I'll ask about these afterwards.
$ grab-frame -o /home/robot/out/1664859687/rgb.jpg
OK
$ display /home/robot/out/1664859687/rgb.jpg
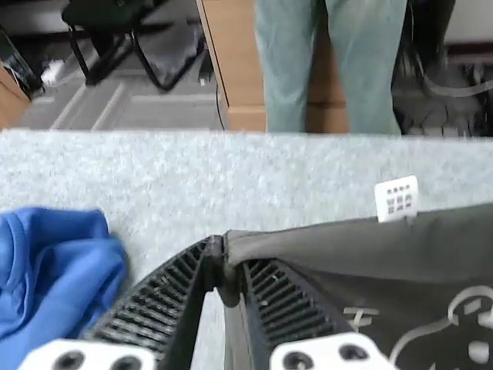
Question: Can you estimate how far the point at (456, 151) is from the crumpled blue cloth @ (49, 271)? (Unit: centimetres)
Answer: 36 cm.

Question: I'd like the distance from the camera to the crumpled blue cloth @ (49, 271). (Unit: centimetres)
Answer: 26 cm.

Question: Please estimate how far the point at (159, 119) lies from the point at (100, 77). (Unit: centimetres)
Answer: 54 cm.

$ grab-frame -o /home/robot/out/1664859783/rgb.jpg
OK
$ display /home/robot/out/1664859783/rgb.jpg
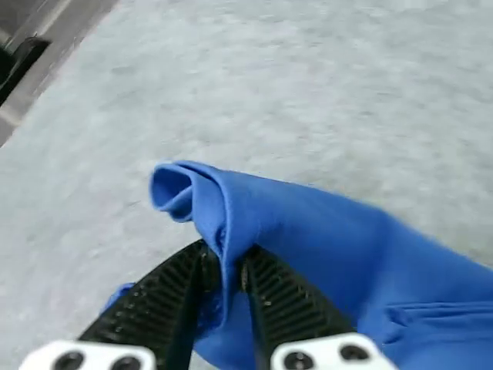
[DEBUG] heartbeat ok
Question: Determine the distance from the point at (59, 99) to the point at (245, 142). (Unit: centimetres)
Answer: 17 cm.

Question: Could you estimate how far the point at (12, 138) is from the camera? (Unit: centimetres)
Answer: 31 cm.

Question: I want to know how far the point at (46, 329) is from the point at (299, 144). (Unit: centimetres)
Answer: 25 cm.

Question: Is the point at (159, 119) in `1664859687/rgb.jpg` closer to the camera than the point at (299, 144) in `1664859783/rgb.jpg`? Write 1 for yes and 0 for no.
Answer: 0

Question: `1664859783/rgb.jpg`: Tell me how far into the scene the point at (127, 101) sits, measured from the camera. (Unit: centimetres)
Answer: 30 cm.

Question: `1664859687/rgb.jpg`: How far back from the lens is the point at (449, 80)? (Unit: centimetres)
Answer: 137 cm.

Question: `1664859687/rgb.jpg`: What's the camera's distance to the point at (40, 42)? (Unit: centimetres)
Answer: 202 cm.

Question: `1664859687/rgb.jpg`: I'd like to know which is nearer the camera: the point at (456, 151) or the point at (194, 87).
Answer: The point at (456, 151).

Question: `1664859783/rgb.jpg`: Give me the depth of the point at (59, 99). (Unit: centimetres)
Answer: 31 cm.

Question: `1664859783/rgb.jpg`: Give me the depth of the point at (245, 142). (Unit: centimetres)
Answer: 28 cm.

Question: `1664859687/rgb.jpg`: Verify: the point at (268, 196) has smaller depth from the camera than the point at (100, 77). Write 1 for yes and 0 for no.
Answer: 1

